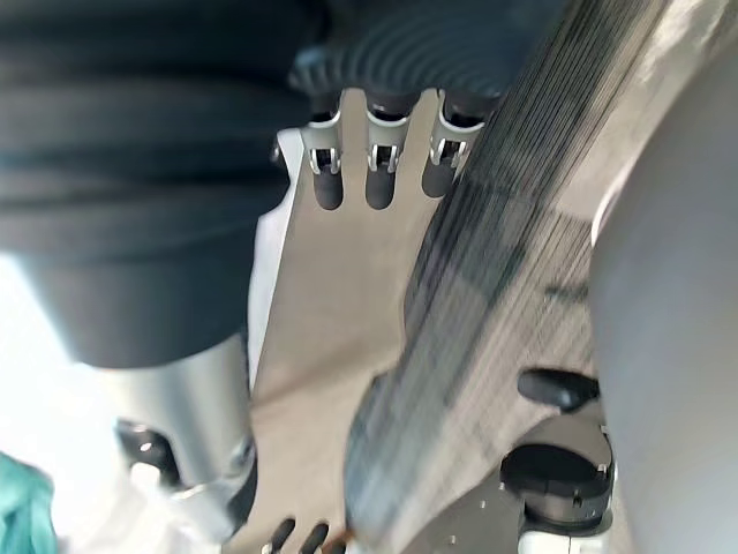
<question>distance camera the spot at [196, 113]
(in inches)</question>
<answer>1.8 in</answer>
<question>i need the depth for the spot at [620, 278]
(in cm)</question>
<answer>13.7 cm</answer>
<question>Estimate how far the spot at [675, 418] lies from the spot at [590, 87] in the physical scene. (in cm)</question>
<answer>60.2 cm</answer>
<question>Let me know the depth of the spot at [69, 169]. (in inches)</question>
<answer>1.7 in</answer>
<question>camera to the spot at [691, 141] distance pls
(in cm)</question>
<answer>12.3 cm</answer>
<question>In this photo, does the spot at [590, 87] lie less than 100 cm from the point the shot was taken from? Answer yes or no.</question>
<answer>yes</answer>
